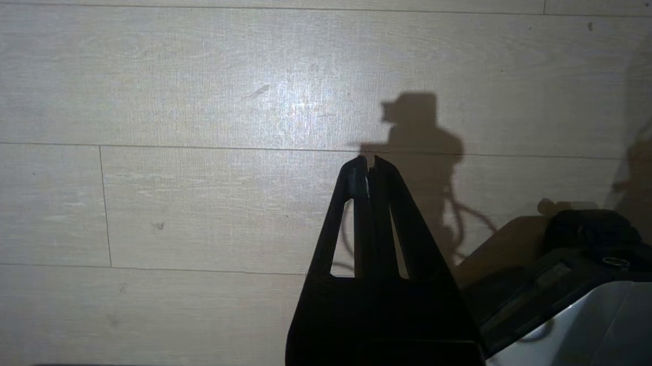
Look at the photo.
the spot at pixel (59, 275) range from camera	24 inches
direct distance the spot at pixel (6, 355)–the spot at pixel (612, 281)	35 inches
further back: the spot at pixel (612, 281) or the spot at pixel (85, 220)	the spot at pixel (85, 220)
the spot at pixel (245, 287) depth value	23 inches
